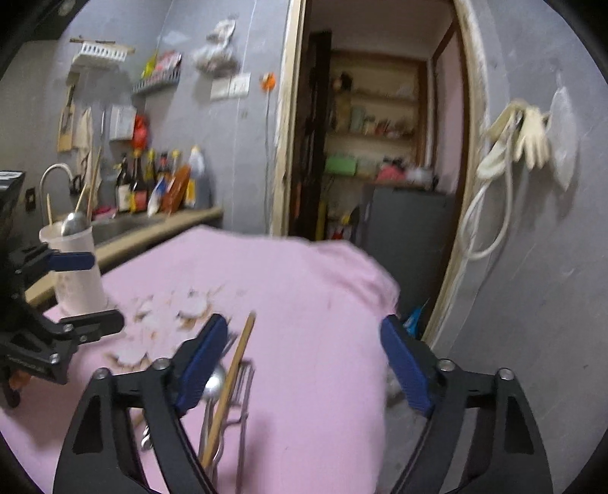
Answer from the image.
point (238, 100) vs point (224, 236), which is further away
point (238, 100)
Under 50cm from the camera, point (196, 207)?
no
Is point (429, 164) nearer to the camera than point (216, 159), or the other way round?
point (216, 159)
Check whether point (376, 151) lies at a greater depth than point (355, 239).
yes
